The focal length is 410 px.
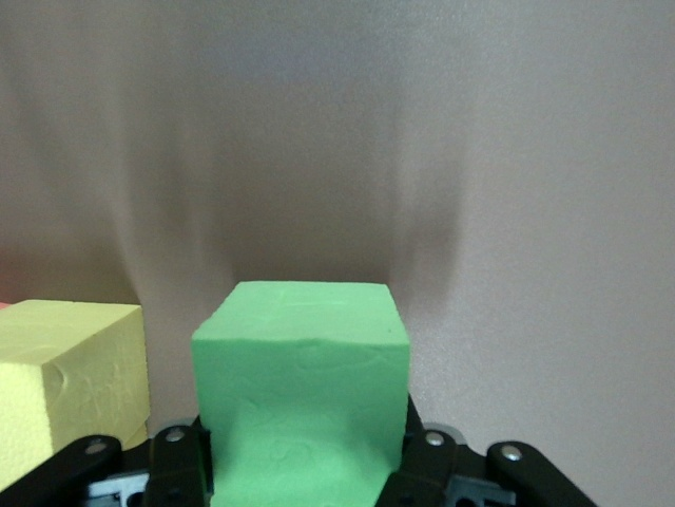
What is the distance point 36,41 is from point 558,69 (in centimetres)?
21.7

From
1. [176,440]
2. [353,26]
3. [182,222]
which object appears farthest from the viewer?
[182,222]

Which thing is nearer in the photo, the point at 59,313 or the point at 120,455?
the point at 120,455

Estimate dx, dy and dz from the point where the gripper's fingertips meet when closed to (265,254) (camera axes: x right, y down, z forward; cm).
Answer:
(-2.4, -6.4, 2.1)

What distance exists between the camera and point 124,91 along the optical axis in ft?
0.573

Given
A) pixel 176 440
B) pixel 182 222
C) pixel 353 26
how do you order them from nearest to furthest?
1. pixel 176 440
2. pixel 353 26
3. pixel 182 222

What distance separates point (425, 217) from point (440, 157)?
25 millimetres

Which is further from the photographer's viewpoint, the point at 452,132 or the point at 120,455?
the point at 452,132

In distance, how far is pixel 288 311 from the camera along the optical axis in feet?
0.416

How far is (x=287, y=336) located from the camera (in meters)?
0.108

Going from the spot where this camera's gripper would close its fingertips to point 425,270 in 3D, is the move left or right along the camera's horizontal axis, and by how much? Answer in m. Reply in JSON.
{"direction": "right", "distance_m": 0.048}

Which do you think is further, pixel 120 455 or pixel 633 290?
pixel 633 290

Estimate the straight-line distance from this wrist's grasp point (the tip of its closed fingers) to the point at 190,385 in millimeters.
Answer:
75

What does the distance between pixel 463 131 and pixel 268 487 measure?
148mm

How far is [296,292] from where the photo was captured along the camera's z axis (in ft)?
0.480

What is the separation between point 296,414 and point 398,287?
3.44 inches

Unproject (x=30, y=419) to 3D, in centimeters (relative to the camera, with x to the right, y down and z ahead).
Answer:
(-10.7, 5.6, 13.9)

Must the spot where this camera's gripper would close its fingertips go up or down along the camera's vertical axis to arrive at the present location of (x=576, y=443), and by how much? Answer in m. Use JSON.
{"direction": "down", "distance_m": 0.026}

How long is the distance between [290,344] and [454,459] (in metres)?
0.052

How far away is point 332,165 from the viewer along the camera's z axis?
0.175 m

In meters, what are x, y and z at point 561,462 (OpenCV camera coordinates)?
(0.107, 0.099, 0.197)

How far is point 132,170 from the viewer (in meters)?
0.182

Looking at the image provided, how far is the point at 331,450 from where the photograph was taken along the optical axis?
0.374ft

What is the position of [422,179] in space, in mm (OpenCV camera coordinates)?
(35, -33, 174)

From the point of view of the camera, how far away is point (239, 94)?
17.2 cm

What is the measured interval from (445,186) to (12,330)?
0.612ft

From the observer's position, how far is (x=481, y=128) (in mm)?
168
